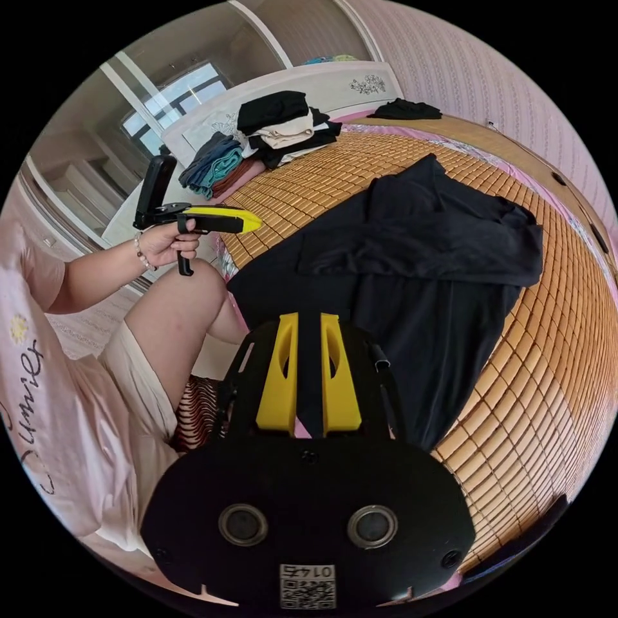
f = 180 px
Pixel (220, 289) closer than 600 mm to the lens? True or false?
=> True
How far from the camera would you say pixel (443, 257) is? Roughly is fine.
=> 205 mm
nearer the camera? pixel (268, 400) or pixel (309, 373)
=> Pixel (268, 400)
